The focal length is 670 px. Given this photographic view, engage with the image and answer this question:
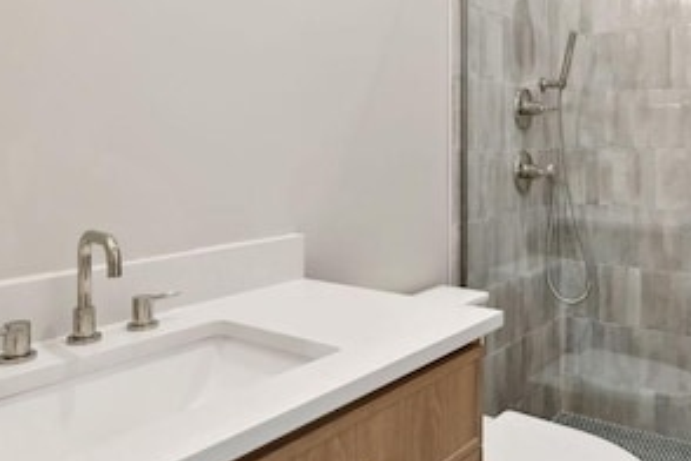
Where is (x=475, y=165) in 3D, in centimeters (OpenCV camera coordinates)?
(45, -23, 225)

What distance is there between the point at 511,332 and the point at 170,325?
1449 mm

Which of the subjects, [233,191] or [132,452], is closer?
[132,452]

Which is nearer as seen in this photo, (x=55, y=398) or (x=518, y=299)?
(x=55, y=398)

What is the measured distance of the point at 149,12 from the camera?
4.21 ft

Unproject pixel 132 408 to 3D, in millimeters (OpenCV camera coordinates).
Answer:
(-323, 267, 1164)

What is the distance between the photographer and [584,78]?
2.39 m

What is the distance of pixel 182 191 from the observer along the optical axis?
4.53 ft

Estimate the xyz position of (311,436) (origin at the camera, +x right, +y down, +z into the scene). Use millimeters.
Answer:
(-36, 255, 920)

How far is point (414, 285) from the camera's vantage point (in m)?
2.05

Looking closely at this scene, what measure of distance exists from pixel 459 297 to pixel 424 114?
0.56 m

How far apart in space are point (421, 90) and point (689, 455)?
1.52m

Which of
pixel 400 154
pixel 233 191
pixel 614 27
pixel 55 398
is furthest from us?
pixel 614 27

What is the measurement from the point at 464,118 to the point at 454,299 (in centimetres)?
64

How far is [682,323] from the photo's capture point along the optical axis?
235cm

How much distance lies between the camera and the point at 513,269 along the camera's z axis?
7.85 ft

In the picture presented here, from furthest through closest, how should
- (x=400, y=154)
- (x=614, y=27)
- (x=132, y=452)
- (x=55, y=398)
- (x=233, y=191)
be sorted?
(x=614, y=27) → (x=400, y=154) → (x=233, y=191) → (x=55, y=398) → (x=132, y=452)

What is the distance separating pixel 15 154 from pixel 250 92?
49 cm

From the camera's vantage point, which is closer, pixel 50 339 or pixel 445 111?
pixel 50 339

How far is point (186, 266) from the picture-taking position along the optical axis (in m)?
1.38

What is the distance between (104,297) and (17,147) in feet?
0.97

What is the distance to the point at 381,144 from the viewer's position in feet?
6.07

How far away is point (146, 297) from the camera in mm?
1222
